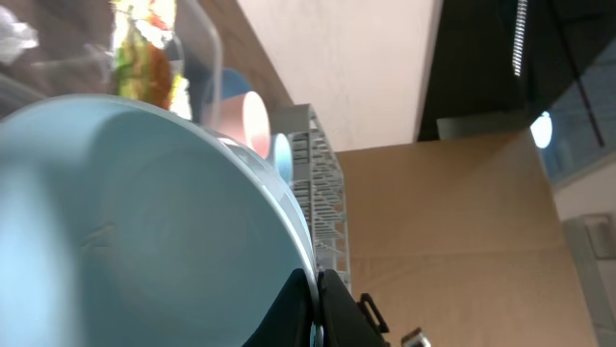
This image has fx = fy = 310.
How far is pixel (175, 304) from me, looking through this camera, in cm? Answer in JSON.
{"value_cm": 14.1}

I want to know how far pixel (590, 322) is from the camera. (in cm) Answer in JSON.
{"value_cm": 89.5}

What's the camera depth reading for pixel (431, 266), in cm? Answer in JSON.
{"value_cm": 104.2}

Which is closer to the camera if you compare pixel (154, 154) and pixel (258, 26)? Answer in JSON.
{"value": "pixel (154, 154)"}

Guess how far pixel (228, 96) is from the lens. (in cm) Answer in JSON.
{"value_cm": 41.5}

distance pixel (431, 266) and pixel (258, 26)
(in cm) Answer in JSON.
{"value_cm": 89.5}

